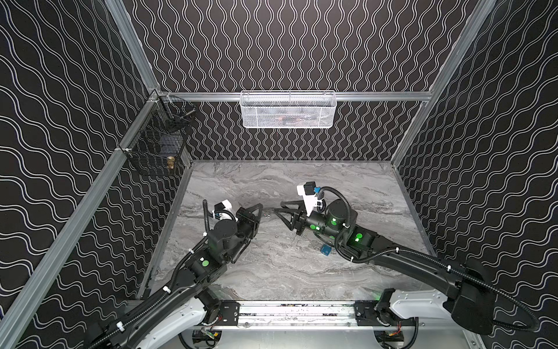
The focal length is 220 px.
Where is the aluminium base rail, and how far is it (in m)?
(235, 315), 0.754 m
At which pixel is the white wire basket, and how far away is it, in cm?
(286, 109), 61.5 cm
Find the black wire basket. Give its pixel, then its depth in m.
(155, 147), 0.943 m
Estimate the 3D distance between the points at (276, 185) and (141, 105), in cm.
66.9
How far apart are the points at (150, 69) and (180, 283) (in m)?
0.83
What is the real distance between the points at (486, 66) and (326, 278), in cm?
89.9
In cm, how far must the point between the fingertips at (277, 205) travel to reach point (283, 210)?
4.6
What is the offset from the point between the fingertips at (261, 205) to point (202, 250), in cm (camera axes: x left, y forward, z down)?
14.3, -15.0, 10.2
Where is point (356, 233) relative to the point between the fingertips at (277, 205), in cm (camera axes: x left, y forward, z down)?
-21.1, -8.8, 6.5
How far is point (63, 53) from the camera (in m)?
0.54
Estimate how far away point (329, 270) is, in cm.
85.5
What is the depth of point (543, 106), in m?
0.54
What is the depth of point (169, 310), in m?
0.48
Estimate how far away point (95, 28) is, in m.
0.64
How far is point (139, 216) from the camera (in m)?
0.84
